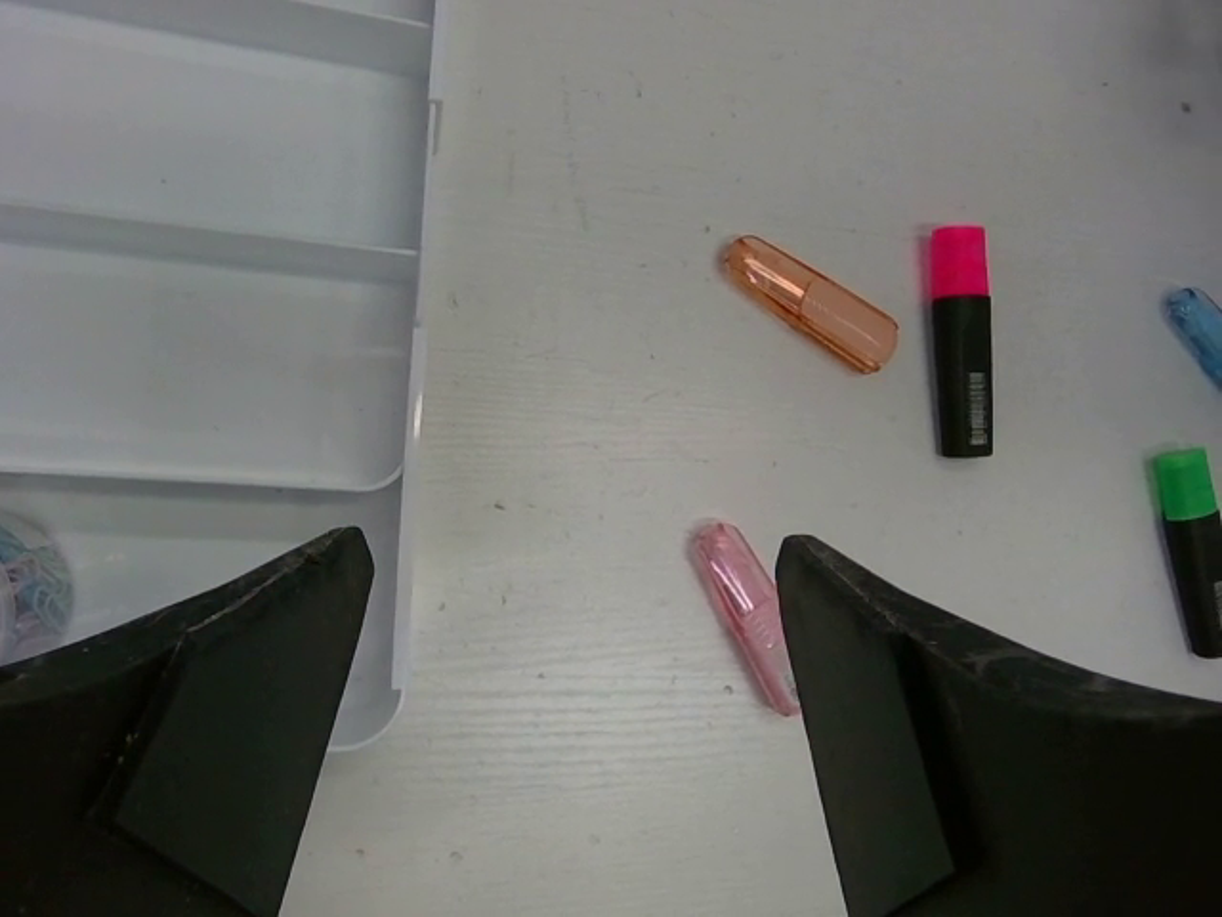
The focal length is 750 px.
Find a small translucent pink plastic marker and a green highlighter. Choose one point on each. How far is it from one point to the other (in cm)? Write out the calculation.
Small translucent pink plastic marker: at (739, 587), depth ≈ 30.2 cm
Green highlighter: at (1180, 472), depth ≈ 36.6 cm
Difference in the image plane ≈ 23.5 cm
Depth difference = 36.6 - 30.2 = 6.4 cm
Distance = sqrt(difference in the image plane^2 + depth difference^2) = sqrt(23.5^2 + 6.4^2) = 24.4 cm
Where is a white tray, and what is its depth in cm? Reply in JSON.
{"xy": [214, 161], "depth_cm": 26.3}
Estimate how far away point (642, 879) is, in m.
0.30
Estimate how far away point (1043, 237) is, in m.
0.37
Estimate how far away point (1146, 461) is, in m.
0.38
